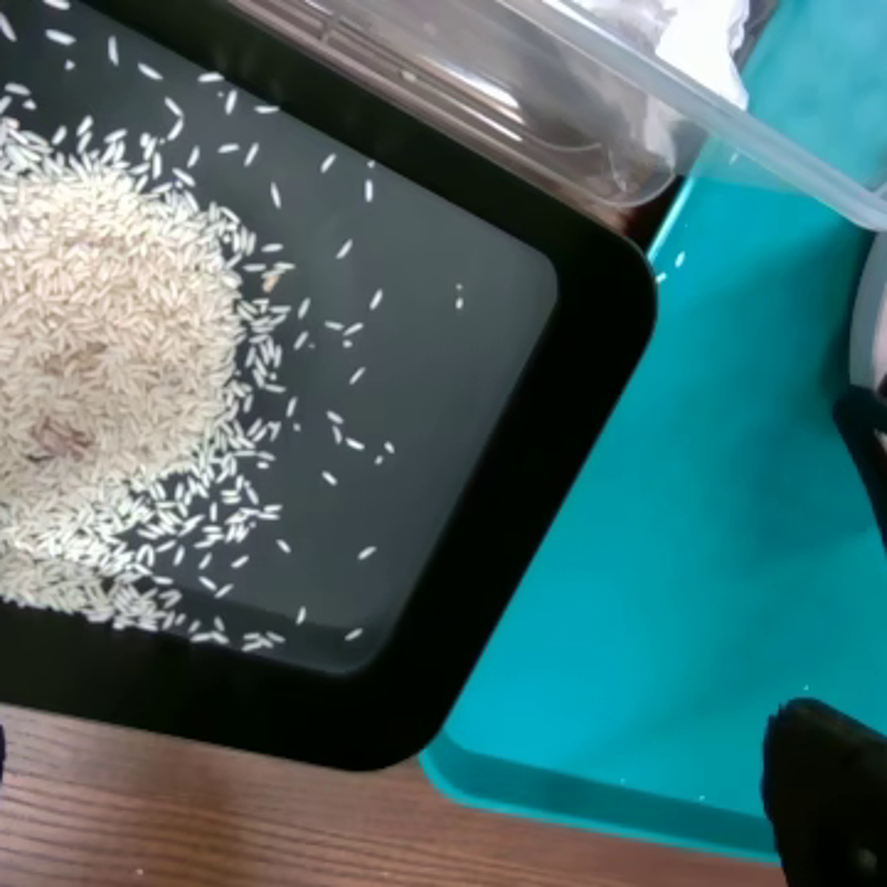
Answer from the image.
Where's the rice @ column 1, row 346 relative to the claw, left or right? left
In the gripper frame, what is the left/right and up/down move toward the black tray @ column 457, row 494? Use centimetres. right: 2.5cm, down: 6.8cm
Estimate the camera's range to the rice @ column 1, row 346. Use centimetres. 22.2cm
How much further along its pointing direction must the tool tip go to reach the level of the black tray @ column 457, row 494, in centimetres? 17.6cm
